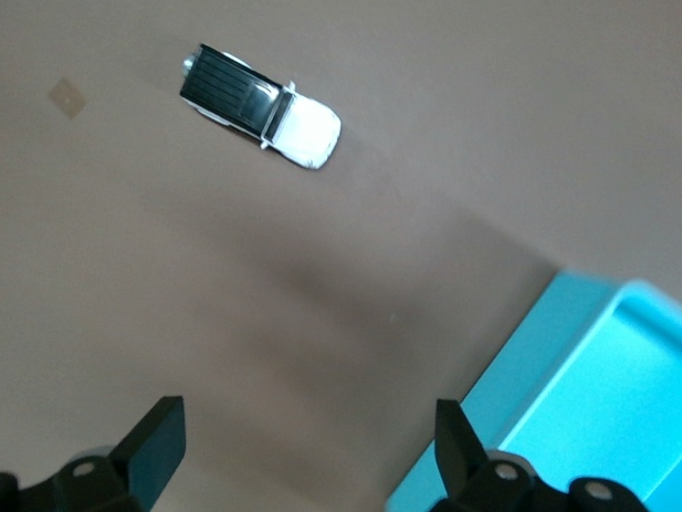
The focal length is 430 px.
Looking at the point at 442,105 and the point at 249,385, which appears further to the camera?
the point at 249,385

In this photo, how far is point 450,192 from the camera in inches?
15.16

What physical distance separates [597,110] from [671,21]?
89mm

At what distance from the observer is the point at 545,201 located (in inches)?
15.17

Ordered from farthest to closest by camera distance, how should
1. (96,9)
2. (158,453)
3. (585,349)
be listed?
(585,349)
(96,9)
(158,453)

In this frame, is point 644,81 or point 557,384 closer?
point 644,81

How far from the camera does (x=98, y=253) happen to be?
15.67 inches

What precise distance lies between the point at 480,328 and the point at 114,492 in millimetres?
361

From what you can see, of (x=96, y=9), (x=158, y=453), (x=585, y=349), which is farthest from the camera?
(x=585, y=349)

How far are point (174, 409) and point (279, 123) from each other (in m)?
0.25

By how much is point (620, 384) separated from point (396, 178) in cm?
29.9

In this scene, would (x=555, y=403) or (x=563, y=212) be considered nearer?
(x=563, y=212)

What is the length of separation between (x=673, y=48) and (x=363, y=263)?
0.32 meters

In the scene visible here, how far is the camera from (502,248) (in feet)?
1.29

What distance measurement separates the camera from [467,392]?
0.42m

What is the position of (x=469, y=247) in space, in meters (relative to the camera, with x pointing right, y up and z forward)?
(0.118, 0.008, 0.394)

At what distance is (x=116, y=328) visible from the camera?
1.349 feet

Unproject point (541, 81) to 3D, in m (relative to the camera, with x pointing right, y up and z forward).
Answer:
(0.173, 0.152, 0.367)

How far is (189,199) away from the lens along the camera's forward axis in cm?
38.8

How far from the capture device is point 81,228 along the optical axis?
0.39 m

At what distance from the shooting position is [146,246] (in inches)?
15.60

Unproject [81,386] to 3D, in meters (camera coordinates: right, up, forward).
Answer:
(-0.258, -0.130, 0.423)

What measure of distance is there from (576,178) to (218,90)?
0.32m
